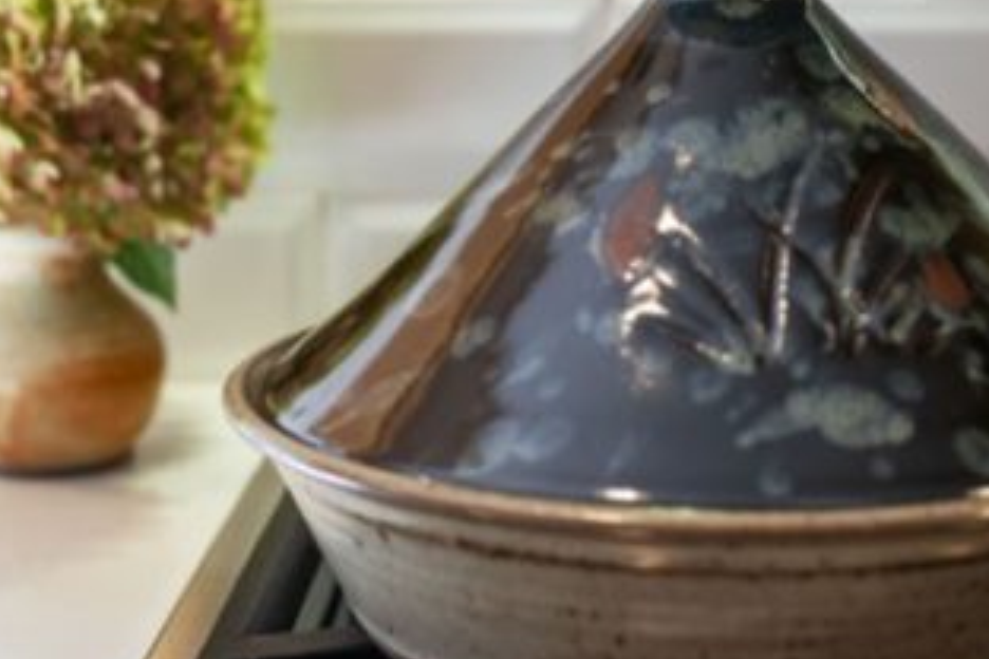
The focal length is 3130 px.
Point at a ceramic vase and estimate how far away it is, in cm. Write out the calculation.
Pixel: (49, 359)
Opposite edges: (17, 232), (74, 470)
Size in the image = sqrt((74 - 17)**2 + (470 - 232)**2) = 245 px
Actual size ~ 10.4 cm
Depth = focal length * actual size / size in the image = 3130 * 10.4 / 245 = 132.9 cm
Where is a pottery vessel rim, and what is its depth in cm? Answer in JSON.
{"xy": [736, 524], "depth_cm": 88.0}
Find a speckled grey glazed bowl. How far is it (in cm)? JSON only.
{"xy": [743, 397], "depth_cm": 92.1}
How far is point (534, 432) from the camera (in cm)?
92.3
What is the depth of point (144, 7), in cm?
128.8
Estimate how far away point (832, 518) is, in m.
0.88
